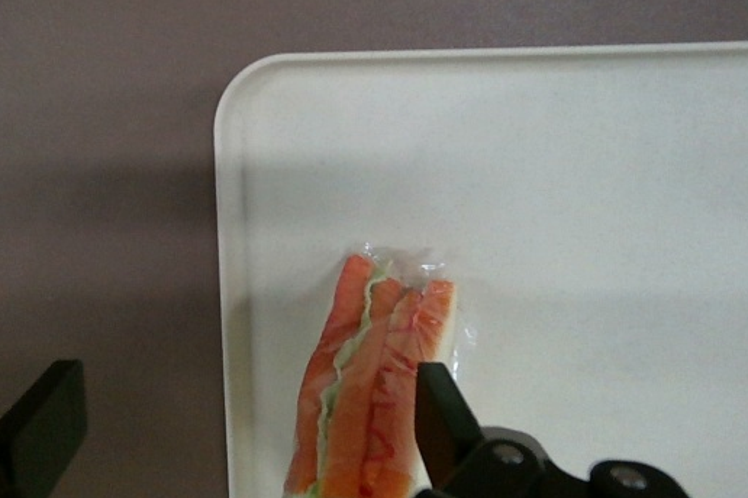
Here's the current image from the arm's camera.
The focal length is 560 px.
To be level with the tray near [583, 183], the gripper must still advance 9 cm.
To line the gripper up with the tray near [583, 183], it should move 14 cm right and 4 cm up.
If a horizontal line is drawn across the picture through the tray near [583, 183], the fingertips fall below it.
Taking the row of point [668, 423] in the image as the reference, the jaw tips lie above it.
